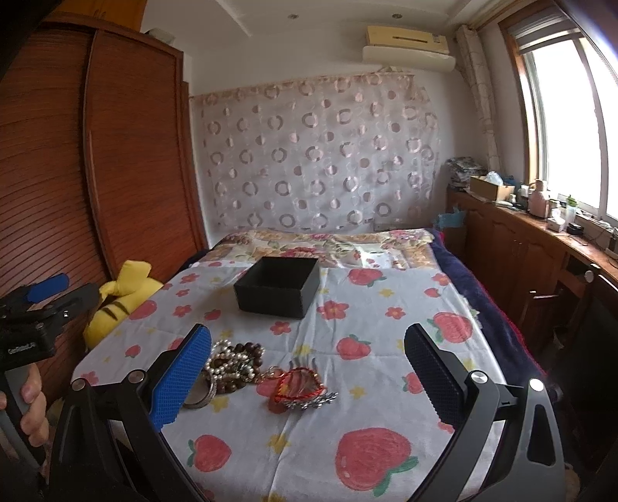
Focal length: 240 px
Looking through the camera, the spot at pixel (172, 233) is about 1.17 m away.
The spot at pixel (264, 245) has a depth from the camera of 1.43 m.
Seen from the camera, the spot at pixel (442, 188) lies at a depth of 1.96 m.
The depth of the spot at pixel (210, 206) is 2.31 m.
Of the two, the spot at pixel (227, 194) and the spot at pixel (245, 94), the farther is the spot at pixel (227, 194).
